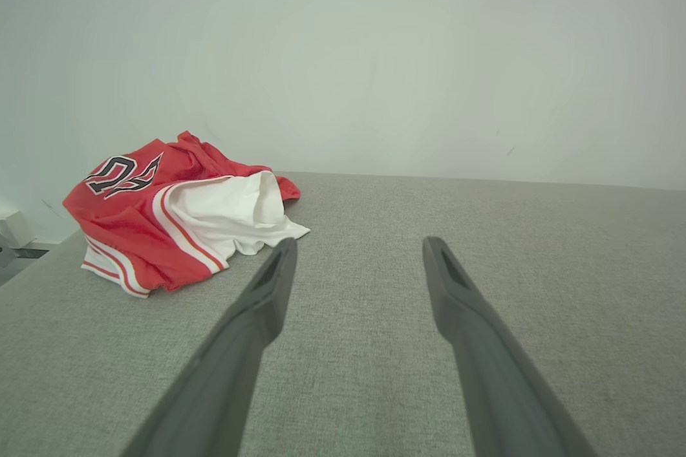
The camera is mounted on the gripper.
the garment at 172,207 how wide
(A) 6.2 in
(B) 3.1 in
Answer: A
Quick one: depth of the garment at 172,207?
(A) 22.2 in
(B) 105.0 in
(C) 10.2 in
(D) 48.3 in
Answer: C
